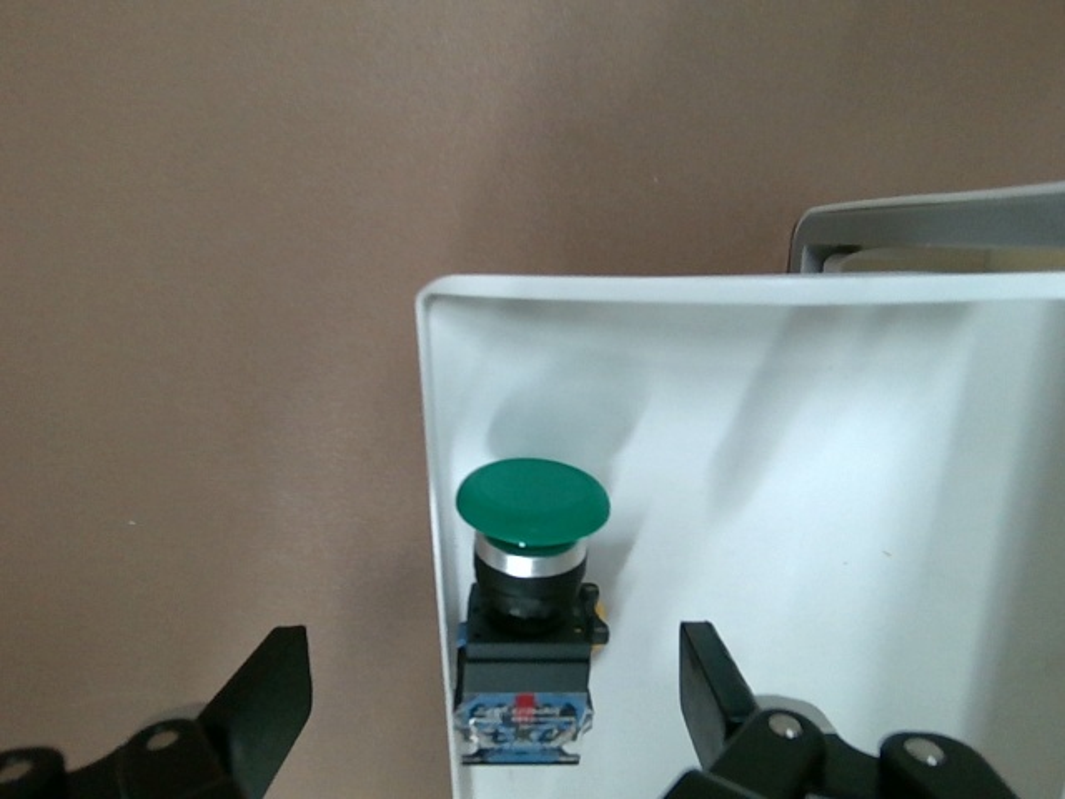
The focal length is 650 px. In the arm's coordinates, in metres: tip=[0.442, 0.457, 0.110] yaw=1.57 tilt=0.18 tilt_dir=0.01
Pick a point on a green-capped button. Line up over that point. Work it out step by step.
Green-capped button: at (528, 606)
Where the gripper would land: (494, 636)
Offset right in the picture ≈ 0.009 m
Offset up in the picture ≈ 0.012 m
Picture right, in the arm's axes = (cos(yaw), sin(yaw)) = (cos(1.57), sin(1.57)) = (0.001, 1.000)
Picture up, in the arm's axes = (-sin(yaw), cos(yaw)) = (-1.000, 0.001)
Move = offset right × picture right + offset up × picture up = 0.009 × (0.001, 1.000) + 0.012 × (-1.000, 0.001) = (-0.012, 0.009) m
Target = tip + move = (0.442, 0.457) + (-0.012, 0.009) = (0.430, 0.466) m
Length of the move = √((-0.012)² + 0.009²) = 0.015 m
Lined up before the move (within 0.02 m)? 0.015 < 0.02, so yes
